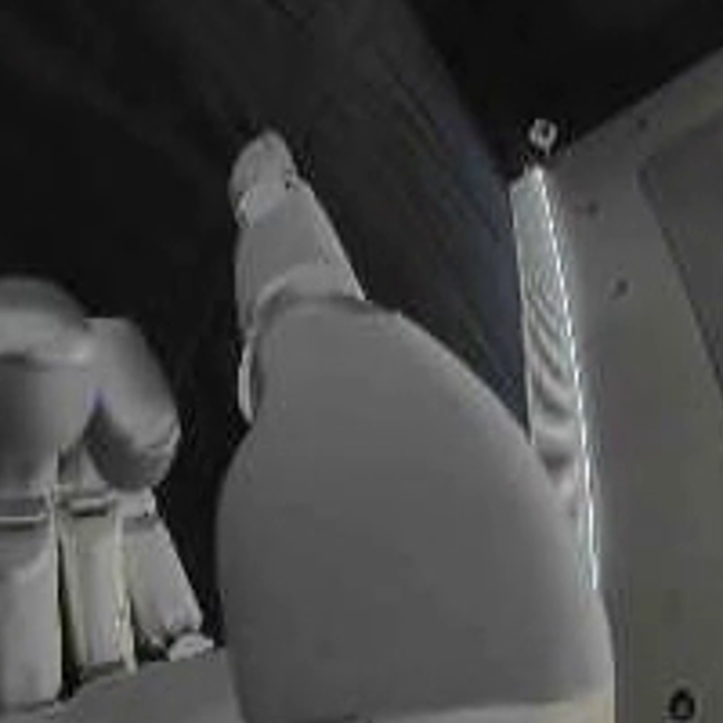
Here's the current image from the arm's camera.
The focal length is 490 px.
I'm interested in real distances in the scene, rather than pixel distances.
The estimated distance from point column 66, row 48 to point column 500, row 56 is 2.40m.
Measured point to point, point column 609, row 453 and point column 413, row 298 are 0.95m apart.
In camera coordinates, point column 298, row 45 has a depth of 1.31m.
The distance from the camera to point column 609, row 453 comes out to 1.75m.
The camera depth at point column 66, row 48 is 0.67m.
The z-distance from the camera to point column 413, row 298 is 1.40m.
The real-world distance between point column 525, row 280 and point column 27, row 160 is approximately 2.29m.
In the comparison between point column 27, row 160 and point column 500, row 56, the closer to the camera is point column 27, row 160.
